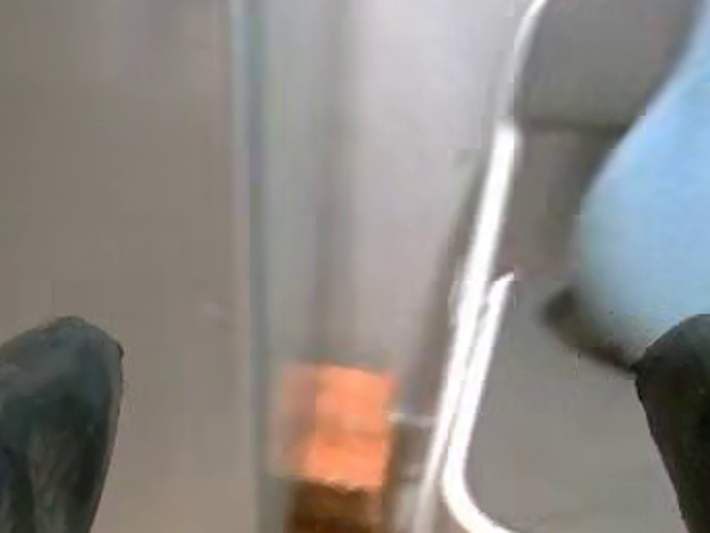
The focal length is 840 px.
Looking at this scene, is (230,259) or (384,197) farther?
(384,197)

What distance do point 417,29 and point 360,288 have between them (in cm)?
31.0

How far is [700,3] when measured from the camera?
70.1cm

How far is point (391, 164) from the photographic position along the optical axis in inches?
36.67

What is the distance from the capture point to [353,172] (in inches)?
36.89

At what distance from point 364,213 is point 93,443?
34.55 inches

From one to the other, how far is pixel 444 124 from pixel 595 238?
9.48 inches

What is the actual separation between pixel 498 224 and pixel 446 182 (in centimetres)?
17.8

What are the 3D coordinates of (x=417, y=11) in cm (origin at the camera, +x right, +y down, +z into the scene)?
(6.2, -25.5, 85.5)

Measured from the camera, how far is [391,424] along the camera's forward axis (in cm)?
97.9

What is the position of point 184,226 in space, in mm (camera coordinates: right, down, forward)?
(-90, -21, 441)

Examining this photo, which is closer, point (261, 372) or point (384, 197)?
point (261, 372)

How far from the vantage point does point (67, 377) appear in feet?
0.270

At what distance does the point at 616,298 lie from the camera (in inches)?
28.62

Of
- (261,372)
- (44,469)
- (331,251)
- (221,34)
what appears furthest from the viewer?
(331,251)

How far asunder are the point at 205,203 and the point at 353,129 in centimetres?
49.9

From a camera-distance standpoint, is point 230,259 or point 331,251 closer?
point 230,259

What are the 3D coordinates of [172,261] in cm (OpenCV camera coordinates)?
(-10.0, -0.3, 45.4)

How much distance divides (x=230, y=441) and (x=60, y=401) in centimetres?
47.0

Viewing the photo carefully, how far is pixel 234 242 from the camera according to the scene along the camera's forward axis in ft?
1.484

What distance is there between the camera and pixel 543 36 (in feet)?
2.497

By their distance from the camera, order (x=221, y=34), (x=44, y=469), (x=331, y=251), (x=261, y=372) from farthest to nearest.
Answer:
(x=331, y=251) → (x=261, y=372) → (x=221, y=34) → (x=44, y=469)

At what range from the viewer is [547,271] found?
832mm
